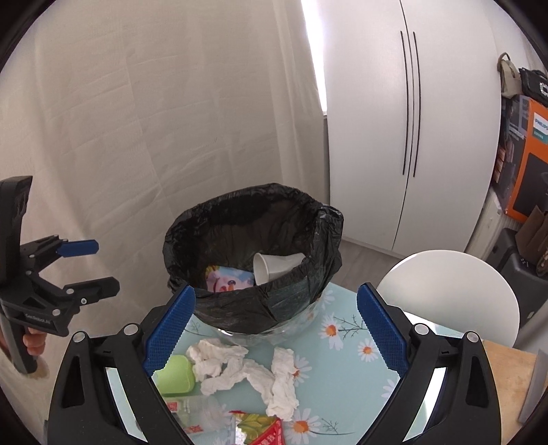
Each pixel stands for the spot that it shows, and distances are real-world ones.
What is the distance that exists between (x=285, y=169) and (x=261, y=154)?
0.566 feet

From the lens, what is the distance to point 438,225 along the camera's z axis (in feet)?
3.135

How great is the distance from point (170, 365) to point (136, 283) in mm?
335

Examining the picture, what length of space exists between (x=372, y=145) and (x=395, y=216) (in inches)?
17.80

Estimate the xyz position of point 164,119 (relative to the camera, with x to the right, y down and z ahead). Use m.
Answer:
(-0.288, -0.286, 0.449)

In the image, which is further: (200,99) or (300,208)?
(200,99)

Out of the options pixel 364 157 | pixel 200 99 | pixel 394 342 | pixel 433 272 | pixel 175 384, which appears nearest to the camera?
pixel 394 342

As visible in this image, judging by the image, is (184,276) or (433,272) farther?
(433,272)

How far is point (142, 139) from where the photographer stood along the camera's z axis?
0.424 metres

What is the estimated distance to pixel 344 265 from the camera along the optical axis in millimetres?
1353

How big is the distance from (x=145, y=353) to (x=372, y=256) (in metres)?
1.518

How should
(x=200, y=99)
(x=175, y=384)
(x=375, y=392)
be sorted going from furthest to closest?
1. (x=200, y=99)
2. (x=175, y=384)
3. (x=375, y=392)

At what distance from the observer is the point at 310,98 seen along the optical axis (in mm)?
924

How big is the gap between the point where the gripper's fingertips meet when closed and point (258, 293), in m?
0.077

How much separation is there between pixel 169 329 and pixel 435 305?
1.521ft

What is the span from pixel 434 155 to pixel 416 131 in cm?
15.1

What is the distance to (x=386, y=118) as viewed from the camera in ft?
2.820

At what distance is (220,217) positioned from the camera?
1.291 feet

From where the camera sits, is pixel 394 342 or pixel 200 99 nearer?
pixel 394 342

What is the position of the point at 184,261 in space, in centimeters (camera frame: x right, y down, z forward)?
(-14.2, 5.4, 31.3)

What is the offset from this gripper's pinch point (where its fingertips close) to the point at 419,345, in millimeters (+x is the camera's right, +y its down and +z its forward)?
(53, 7, -74)

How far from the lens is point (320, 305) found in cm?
36.8

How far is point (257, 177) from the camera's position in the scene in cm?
79.3

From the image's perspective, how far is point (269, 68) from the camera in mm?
648

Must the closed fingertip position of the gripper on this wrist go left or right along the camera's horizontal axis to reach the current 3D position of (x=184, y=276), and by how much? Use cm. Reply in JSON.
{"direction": "left", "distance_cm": 12.6}

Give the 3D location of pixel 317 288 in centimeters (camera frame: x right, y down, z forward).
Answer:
(5.1, 7.0, 23.5)

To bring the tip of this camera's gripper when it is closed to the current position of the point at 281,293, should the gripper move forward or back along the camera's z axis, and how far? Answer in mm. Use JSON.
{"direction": "forward", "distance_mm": 82}
